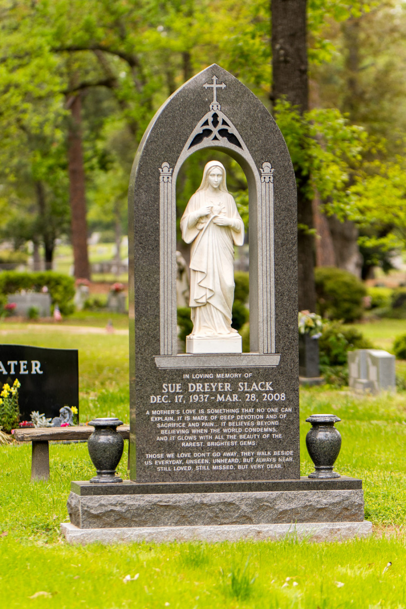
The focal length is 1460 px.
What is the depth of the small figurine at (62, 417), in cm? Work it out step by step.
Edges: (50, 424), (74, 424)
True span ≈ 29.9 cm
Apparent span = 74 − 50 = 24 px
Depth = focal length × true span / apparent span = 1460 × 29.9 / 24 = 1818.9 cm
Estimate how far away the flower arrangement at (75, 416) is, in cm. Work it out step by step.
Edges: (74, 406), (76, 424)
True span ≈ 23.6 cm
Apparent span = √((76 − 74)² + (424 − 406)²) = 18 px
Depth = focal length × true span / apparent span = 1460 × 23.6 / 18 = 1914.2 cm
